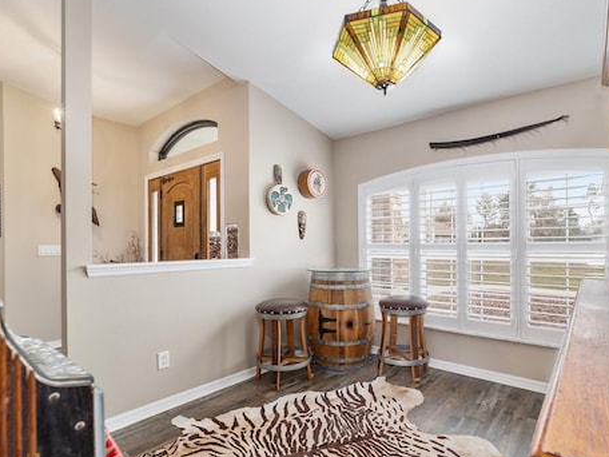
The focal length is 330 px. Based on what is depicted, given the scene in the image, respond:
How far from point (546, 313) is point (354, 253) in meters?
1.95

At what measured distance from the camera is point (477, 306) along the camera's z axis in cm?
273

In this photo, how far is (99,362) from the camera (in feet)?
7.48

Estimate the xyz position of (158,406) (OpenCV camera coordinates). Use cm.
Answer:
(-102, 128, 248)

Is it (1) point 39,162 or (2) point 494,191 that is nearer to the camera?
(2) point 494,191

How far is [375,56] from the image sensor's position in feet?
5.33

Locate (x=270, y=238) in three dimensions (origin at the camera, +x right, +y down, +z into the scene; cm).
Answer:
(-29, 10, 324)

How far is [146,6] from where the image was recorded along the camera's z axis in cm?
252

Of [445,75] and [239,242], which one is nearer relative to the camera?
[445,75]

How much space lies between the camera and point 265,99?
10.7 ft

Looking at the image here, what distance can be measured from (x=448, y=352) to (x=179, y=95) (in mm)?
3859

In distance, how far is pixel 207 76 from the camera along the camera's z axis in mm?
3450

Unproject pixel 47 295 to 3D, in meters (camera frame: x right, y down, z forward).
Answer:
(-2.64, 0.72, 3.86)

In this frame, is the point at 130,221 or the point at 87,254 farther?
the point at 130,221

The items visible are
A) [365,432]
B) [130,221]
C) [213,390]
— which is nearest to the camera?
[365,432]

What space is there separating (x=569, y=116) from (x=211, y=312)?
3.22m

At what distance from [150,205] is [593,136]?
4.92 metres

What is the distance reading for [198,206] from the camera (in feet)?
13.0

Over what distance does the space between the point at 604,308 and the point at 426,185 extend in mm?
2383

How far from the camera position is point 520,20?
1.90 m

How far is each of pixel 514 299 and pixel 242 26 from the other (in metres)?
2.96

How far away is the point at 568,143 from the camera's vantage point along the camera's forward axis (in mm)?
2317

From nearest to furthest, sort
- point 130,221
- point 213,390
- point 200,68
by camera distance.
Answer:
point 213,390 < point 200,68 < point 130,221
